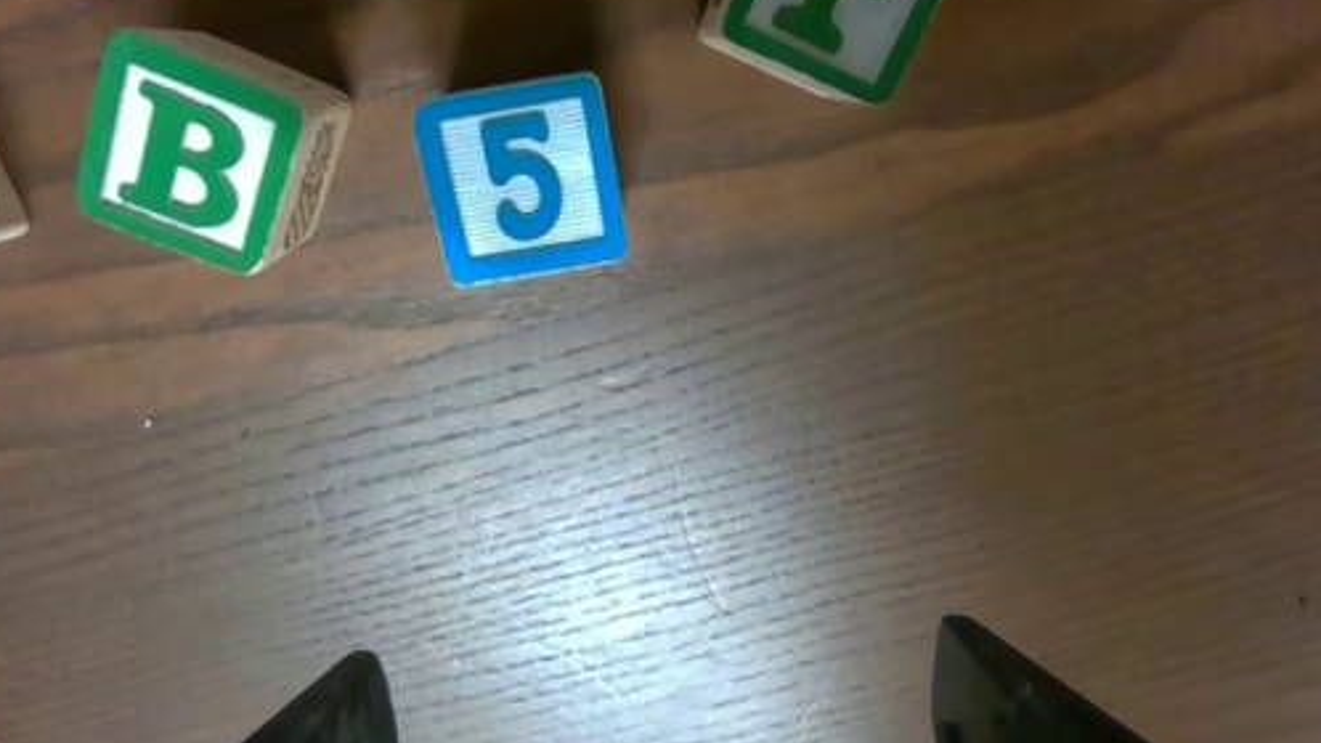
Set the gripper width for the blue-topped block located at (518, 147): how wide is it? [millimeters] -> ~30 mm
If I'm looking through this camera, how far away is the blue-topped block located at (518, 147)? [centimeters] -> ~13.5 cm
